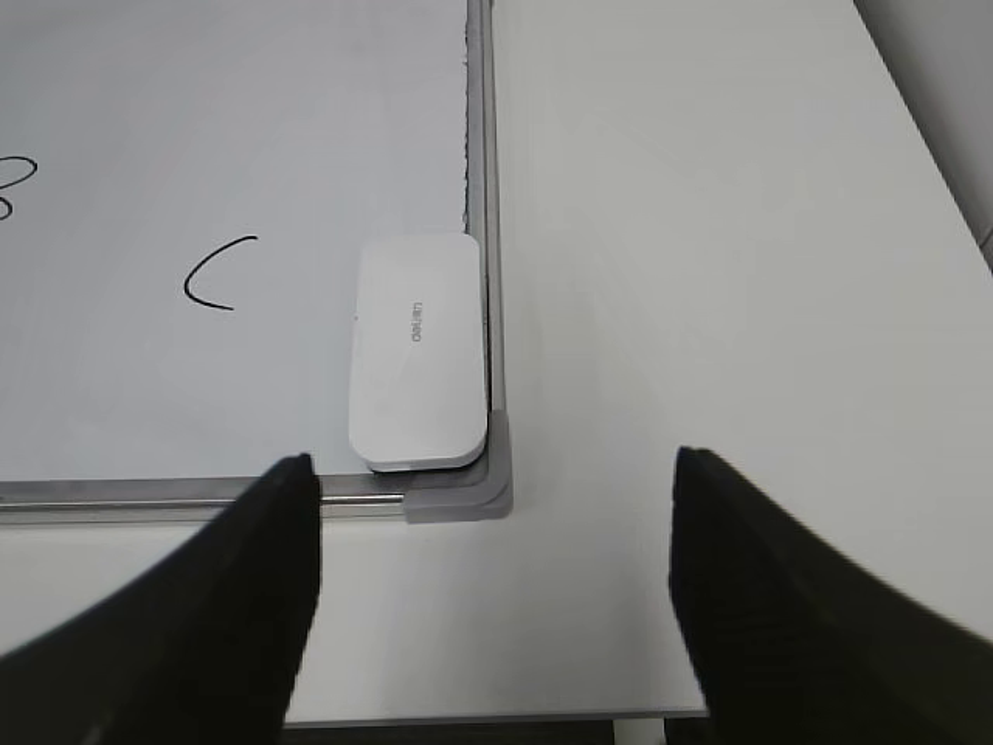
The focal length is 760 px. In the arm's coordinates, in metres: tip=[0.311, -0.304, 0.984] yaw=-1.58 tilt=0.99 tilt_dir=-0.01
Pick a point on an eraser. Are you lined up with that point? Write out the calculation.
Eraser: pixel (418, 348)
Where the gripper would land if lowered straight down: (480, 705)
Gap right in the picture ≈ -0.030 m
Gap up in the picture ≈ 0.158 m
Picture right, in the arm's axes = (cos(yaw), sin(yaw)) = (cos(-1.58), sin(-1.58)) = (-0.009, -1.000)
Picture up, in the arm's axes = (-sin(yaw), cos(yaw)) = (1.000, -0.009)
Move = gap right × picture right + gap up × picture up = -0.030 × (-0.009, -1.000) + 0.158 × (1.000, -0.009) = (0.158, 0.029) m
New position = tip + move = (0.311, -0.304) + (0.158, 0.029) = (0.469, -0.275) m
Distance to move = √(0.158² + 0.029²) = 0.161 m
Lined up (within 0.02 m)? 0.161 ≥ 0.02, so no
